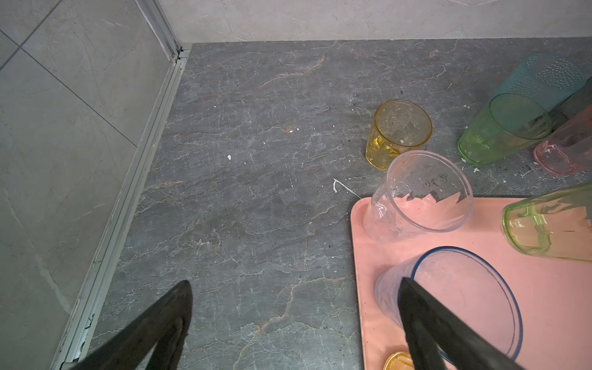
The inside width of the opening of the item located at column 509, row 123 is 7.6 cm.
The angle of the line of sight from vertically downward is 24°.
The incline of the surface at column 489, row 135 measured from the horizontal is 81°.
